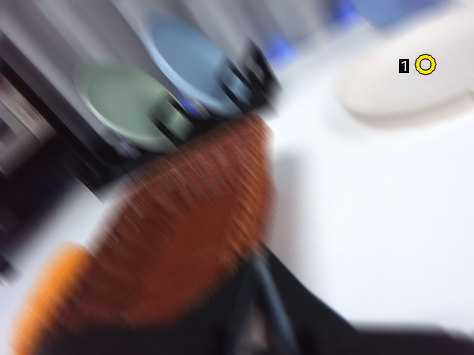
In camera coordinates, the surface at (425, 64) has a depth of 0.408 metres.
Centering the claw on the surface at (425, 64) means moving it 0.192 metres to the right and 0.057 metres up.
